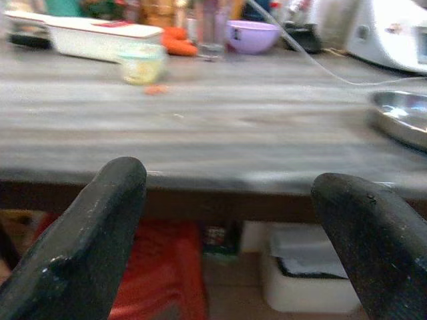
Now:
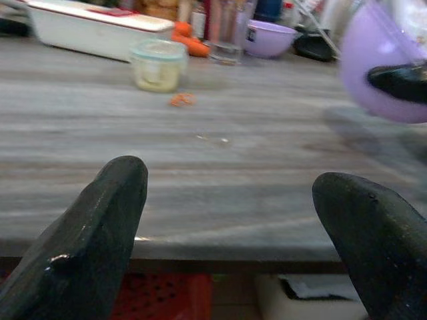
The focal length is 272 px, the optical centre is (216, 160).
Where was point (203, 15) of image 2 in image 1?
[195, 20]
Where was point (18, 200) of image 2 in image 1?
[24, 150]
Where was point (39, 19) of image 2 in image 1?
[56, 34]
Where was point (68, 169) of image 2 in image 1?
[58, 134]
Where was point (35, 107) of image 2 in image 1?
[45, 98]
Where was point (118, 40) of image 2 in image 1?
[115, 46]
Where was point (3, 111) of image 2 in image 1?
[23, 101]
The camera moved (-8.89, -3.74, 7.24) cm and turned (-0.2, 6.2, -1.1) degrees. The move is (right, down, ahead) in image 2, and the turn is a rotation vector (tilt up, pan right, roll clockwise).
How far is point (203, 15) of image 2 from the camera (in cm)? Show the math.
In image 1: (195, 20)
Lens distortion: small
Corrected for the turn = (195, 20) rotated by (0.2, -6.2, 1.1) degrees = (168, 16)
Parallax in x = 168 - 203 = -35 px
Pixels from centre = 168 - 216 = -48 px
Depth = (focal length · move right - pixels from centre · move ahead) / parallax = (272 · (-8.89) - (-48) · 7.24) / (-35) = (-2418.08 - (-347.52)) / (-35) = -2070.56 / (-35) = 59.2 cm
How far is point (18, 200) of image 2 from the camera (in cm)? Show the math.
In image 1: (24, 150)
Lens distortion: small
Corrected for the turn = (24, 150) rotated by (0.2, -6.2, 1.1) degrees = (-24, 144)
Parallax in y = 144 - 200 = -56 px
Pixels from centre = 144 - 160 = -16 px
Depth = (focal length · move down - pixels from centre · move ahead) / parallax = (272 · (-3.74) - (-16) · 7.24) / (-56) = (-1017.28 - (-115.84)) / (-56) = -901.44 / (-56) = 16.1 cm
